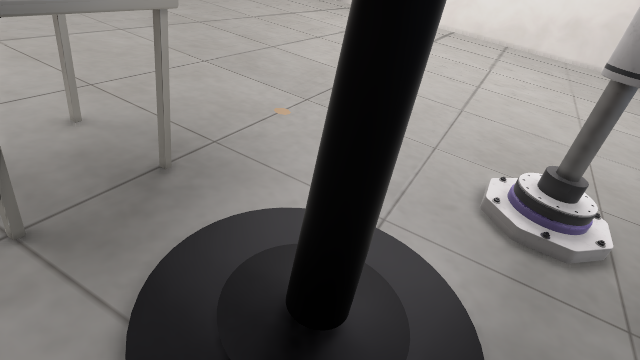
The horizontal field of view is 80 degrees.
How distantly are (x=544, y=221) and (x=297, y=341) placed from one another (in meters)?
0.814

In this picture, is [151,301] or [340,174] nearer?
[340,174]

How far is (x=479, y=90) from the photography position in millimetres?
2409

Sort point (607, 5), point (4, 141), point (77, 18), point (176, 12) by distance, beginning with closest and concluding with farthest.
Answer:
point (4, 141) → point (77, 18) → point (176, 12) → point (607, 5)

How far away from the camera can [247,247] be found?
83.0 cm

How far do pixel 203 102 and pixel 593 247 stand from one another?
53.75 inches

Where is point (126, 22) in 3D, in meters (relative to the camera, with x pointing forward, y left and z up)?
(2.243, 1.133, 0.922)

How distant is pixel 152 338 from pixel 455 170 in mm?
1123

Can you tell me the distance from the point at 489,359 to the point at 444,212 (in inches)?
18.84

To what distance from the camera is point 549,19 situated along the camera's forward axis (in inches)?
155.00

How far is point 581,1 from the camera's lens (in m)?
3.761

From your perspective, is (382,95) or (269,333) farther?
(269,333)

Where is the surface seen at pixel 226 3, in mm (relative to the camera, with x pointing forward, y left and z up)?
(3329, 812, 1534)

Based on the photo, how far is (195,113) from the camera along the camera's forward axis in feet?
4.573

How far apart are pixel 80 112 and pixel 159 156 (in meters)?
0.361

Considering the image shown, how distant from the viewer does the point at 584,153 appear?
1.039 meters

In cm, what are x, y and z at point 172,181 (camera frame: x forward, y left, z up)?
(102.2, 39.3, -0.4)

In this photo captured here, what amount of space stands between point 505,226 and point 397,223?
0.324 metres

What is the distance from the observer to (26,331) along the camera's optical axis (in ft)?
2.016

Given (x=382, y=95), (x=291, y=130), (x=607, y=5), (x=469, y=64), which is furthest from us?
(x=607, y=5)

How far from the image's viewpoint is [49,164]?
98.7cm

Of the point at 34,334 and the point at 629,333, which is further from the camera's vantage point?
the point at 629,333

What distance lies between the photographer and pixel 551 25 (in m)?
3.949
